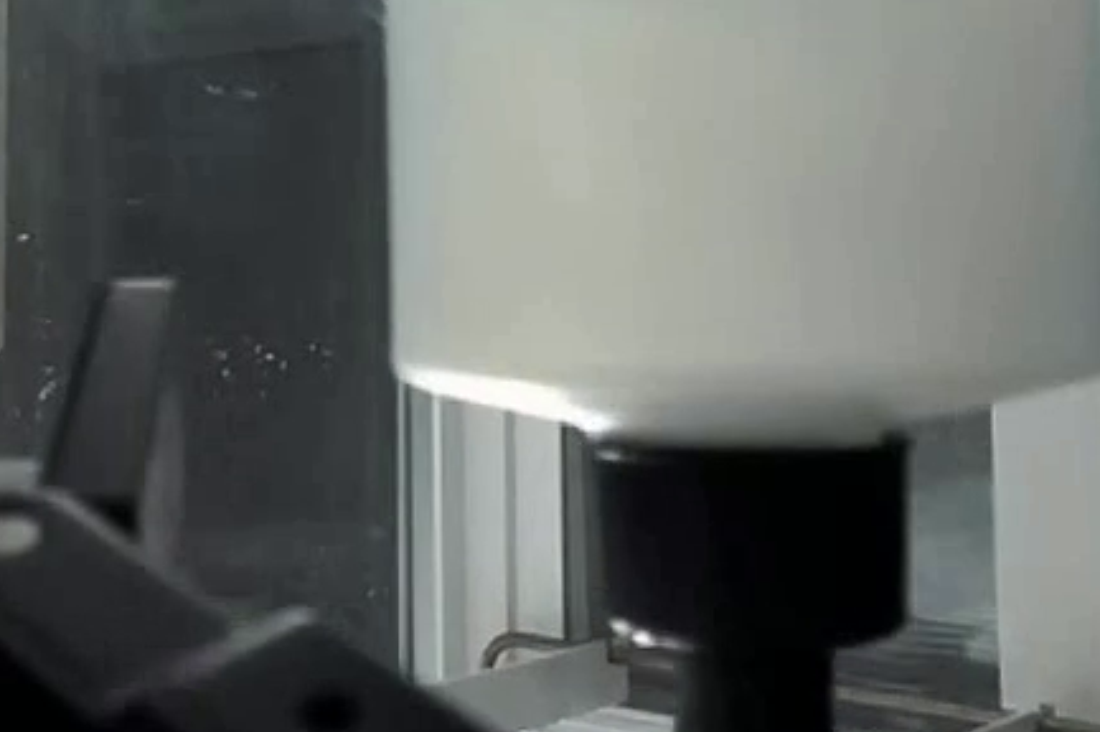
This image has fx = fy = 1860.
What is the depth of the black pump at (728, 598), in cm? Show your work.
True size ≈ 2.5 cm
Edges: (610, 598), (905, 598)
Size in the image = 905 − 610 = 295 px
Distance = focal length × true size / size in the image = 1860 × 2.5 / 295 = 15.8 cm
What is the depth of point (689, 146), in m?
0.149
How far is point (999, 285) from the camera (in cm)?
14.8
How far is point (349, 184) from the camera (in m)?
0.787
